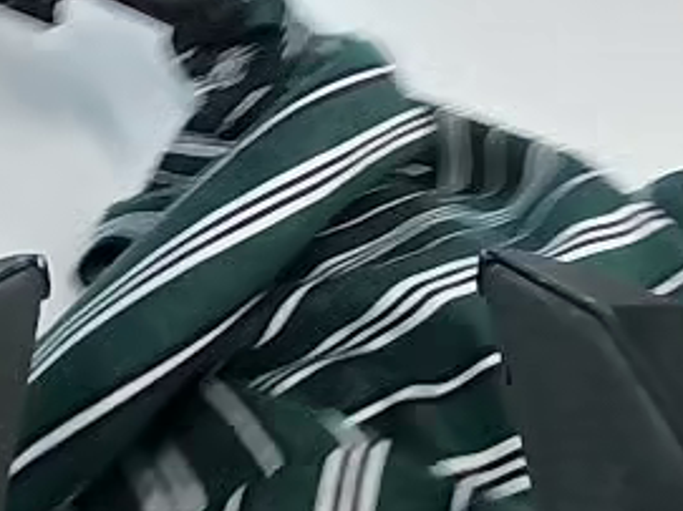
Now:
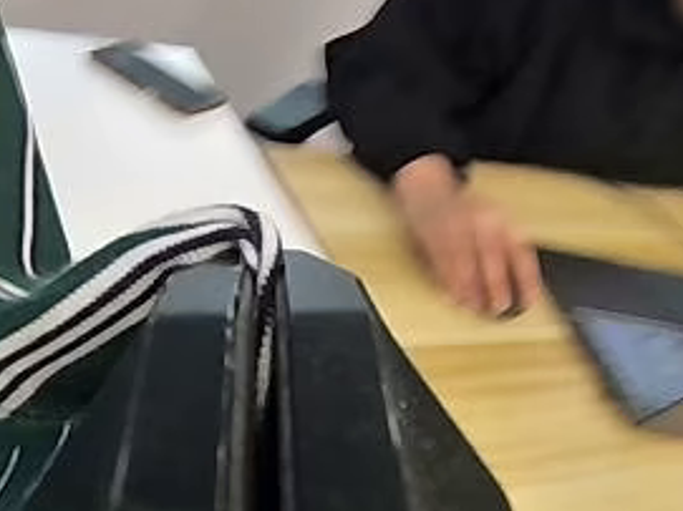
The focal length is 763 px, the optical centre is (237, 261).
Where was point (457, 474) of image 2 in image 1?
on the gripper
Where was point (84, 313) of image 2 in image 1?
moved
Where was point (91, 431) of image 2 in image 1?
on the gripper
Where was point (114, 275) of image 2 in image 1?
moved
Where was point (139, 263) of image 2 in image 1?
moved
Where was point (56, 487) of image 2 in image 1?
on the gripper
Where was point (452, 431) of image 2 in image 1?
on the gripper
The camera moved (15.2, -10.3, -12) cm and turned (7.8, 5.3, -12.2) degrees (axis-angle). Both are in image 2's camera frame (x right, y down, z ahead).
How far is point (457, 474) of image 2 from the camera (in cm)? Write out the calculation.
Same point in image 1: it moves with the camera, so can't triangulate
Depth by eye ≈ 6.3 cm
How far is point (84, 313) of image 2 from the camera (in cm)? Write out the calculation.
Same point in image 1: it moved, so can't triangulate
Depth by eye ≈ 9.1 cm
